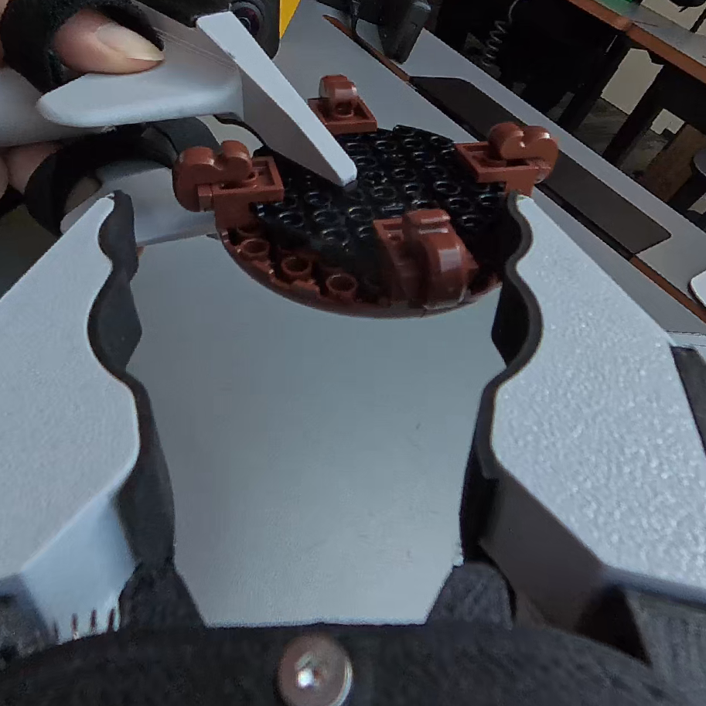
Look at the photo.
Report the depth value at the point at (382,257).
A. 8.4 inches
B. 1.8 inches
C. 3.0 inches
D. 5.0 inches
D.

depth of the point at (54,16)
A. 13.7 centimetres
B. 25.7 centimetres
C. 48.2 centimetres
A.

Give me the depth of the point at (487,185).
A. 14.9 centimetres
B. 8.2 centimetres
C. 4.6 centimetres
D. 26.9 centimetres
A.

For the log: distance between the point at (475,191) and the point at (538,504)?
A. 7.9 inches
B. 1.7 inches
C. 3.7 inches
C.

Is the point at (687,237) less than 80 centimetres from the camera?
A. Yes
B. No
A.

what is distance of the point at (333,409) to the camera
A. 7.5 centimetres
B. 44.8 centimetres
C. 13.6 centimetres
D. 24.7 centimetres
D.

